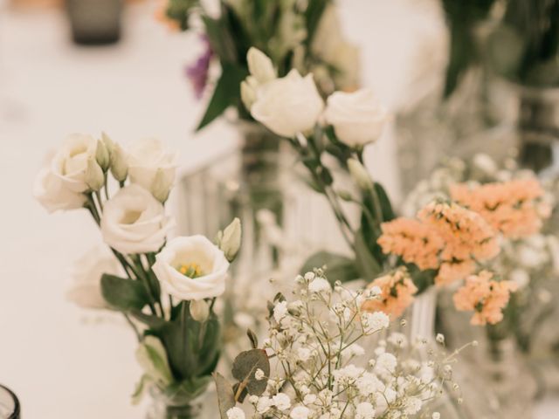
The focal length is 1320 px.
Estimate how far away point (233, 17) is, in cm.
125.8
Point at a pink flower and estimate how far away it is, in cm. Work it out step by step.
Pixel: (484, 298)
Endpoints: (454, 304), (515, 290)
Apparent size = sqrt((515 - 454)^2 + (304 - 290)^2) = 63 px
Actual size: about 4.6 cm
Depth = focal length * actual size / apparent size = 1320 * 4.6 / 63 = 96.4 cm
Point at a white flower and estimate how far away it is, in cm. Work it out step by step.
Pixel: (191, 268)
Endpoints: (155, 259), (226, 277)
Apparent size = sqrt((226 - 155)^2 + (277 - 259)^2) = 73 px
Actual size: about 5.1 cm
Depth = focal length * actual size / apparent size = 1320 * 5.1 / 73 = 92.2 cm
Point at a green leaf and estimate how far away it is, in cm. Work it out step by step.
Pixel: (224, 92)
Endpoints: (199, 130), (238, 65)
Apparent size = sqrt((238 - 199)^2 + (130 - 65)^2) = 76 px
Actual size: about 7.2 cm
Depth = focal length * actual size / apparent size = 1320 * 7.2 / 76 = 125.1 cm
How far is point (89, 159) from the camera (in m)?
0.947
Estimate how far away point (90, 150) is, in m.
0.969
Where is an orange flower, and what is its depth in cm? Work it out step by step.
Pixel: (507, 205)
Endpoints: (451, 191), (549, 215)
Apparent size = sqrt((549 - 451)^2 + (215 - 191)^2) = 101 px
Actual size: about 7.8 cm
Depth = focal length * actual size / apparent size = 1320 * 7.8 / 101 = 101.9 cm
